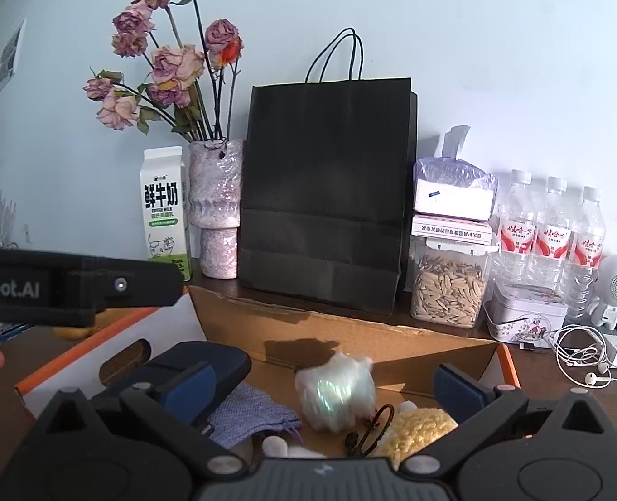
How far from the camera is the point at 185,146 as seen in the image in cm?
68.2

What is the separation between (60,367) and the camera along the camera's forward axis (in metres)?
0.199

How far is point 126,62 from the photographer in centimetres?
71.6

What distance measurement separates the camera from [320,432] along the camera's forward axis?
0.795 ft

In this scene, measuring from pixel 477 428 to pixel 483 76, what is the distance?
53.9 centimetres

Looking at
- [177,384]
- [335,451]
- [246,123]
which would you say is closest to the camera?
[177,384]

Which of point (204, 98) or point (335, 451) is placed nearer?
point (335, 451)

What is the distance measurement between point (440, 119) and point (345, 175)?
18.8 centimetres

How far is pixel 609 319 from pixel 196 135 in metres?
0.751

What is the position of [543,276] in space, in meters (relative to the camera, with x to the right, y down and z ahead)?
(0.353, 0.030, 0.418)

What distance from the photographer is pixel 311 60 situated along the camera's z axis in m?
0.530

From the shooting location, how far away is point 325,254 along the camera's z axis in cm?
48.9

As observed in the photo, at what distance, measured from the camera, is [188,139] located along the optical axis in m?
0.547

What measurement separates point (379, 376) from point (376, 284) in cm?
17.7

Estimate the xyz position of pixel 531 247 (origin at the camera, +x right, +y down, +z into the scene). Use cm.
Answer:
(33.0, -1.3, 42.4)

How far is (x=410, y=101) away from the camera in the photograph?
1.265 feet

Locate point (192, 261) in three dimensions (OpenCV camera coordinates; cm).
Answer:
(-22.3, 1.8, 62.2)

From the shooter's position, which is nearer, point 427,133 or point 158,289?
point 158,289

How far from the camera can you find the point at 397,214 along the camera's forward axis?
42.7 cm

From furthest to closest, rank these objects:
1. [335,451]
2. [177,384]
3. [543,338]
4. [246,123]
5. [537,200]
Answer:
[246,123] → [537,200] → [543,338] → [335,451] → [177,384]

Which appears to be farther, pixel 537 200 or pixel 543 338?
pixel 537 200

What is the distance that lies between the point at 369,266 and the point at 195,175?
0.318m

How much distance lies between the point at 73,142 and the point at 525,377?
50.55 inches
